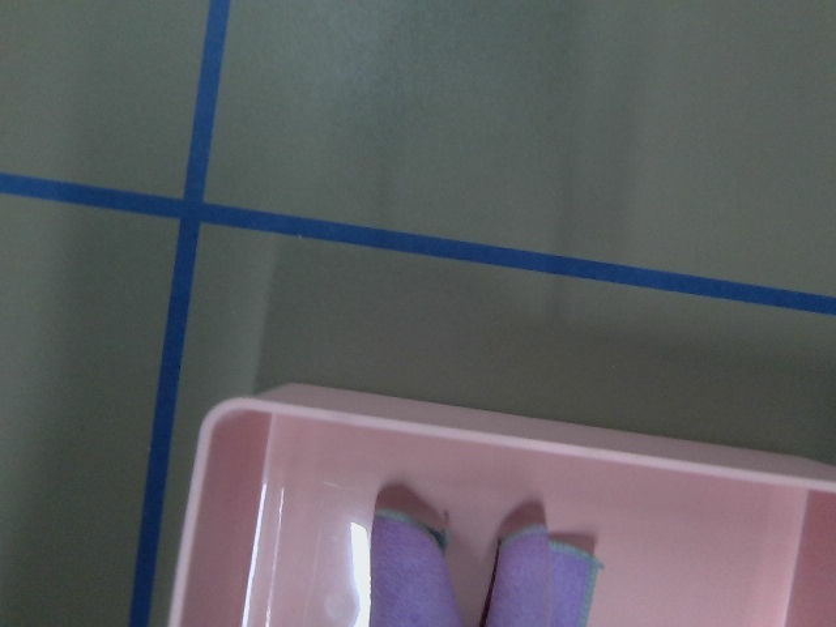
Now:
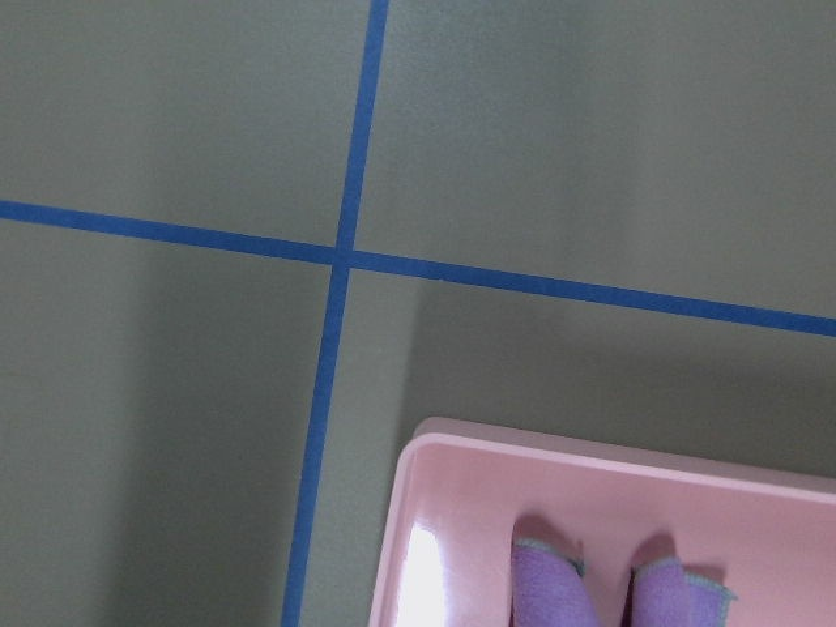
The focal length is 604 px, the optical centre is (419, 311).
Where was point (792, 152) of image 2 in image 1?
[676, 103]
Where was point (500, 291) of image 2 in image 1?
[364, 249]
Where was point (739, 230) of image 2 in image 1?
[619, 186]
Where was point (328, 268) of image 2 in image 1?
[176, 222]
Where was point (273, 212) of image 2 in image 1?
[113, 159]
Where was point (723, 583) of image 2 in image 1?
[592, 551]
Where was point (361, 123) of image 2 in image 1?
[210, 62]
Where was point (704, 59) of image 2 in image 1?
[586, 0]
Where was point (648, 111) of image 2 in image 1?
[525, 56]
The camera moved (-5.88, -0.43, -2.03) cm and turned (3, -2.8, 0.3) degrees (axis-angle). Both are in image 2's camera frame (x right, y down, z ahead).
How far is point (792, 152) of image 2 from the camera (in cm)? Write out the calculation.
Match in image 1: (676, 103)
Lens distortion: small
With the camera's turn undone = (676, 103) rotated by (-3, 2.8, -0.3) degrees = (706, 132)
Shift in x = 706 − 792 = -86 px
Pixels from centre = 706 − 419 = 287 px
Depth = (focal length × move right − pixels from centre × move ahead) / shift = (604 × (-5.88) − 287 × (-2.03)) / (-86) = (-3551.52 − (-582.61)) / (-86) = -2968.91 / (-86) = 34.5 cm
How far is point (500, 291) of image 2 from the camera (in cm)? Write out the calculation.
Match in image 1: (364, 249)
Lens distortion: small
With the camera's turn undone = (364, 249) rotated by (-3, 2.8, -0.3) degrees = (394, 281)
Shift in x = 394 − 500 = -106 px
Pixels from centre = 394 − 419 = -25 px
Depth = (focal length × move right − pixels from centre × move ahead) / shift = (604 × (-5.88) − (-25) × (-2.03)) / (-106) = (-3551.52 − 50.75) / (-106) = -3602.27 / (-106) = 34.0 cm
